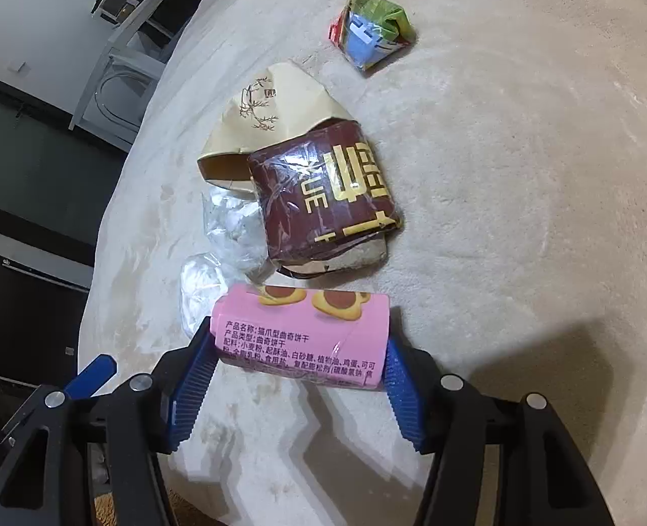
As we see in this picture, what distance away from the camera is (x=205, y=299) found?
151 mm

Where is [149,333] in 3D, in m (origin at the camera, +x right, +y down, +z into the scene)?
(-0.171, 0.072, 0.269)

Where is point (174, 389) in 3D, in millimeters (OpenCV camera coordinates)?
(-40, 35, 72)

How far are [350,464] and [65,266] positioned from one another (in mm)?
1383

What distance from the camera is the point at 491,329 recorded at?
101 mm

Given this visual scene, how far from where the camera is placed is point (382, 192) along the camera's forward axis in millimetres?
119

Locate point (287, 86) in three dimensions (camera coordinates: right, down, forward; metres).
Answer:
(-0.018, -0.097, 0.151)

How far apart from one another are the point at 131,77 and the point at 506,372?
1956mm

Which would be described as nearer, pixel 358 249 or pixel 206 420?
pixel 358 249

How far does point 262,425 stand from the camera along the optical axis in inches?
6.49

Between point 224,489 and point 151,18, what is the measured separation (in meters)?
2.24

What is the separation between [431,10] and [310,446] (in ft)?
0.85

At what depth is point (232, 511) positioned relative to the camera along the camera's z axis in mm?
164

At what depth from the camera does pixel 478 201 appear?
0.11 m

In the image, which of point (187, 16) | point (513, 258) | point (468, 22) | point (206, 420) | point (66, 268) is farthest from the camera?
point (187, 16)

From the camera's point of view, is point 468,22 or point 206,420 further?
point 206,420

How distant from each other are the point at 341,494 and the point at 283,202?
14.5 centimetres

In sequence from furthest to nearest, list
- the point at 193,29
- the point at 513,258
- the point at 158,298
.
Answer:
1. the point at 193,29
2. the point at 158,298
3. the point at 513,258

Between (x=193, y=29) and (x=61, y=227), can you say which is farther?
(x=61, y=227)

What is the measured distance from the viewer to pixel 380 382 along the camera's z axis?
9.6 centimetres

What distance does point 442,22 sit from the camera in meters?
0.13

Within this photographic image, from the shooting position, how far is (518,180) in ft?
0.33

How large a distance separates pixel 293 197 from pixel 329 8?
20.9 cm
